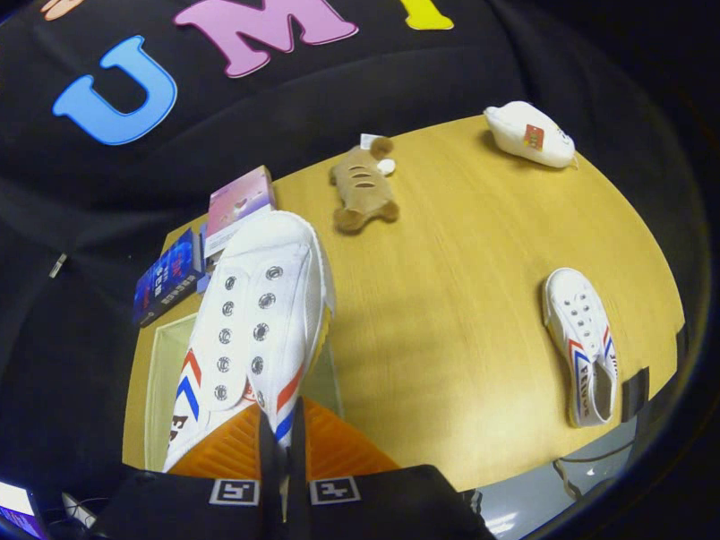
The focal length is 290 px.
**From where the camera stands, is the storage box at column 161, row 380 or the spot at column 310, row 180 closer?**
The storage box at column 161, row 380

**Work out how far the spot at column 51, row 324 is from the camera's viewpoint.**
21.3 inches

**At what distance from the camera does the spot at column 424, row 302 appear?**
16.9 inches

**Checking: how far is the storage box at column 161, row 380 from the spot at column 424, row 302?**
15.1 inches

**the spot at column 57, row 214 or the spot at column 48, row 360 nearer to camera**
The spot at column 48, row 360

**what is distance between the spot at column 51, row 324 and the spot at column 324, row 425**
42.2 inches

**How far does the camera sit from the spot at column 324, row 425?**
4.2 inches

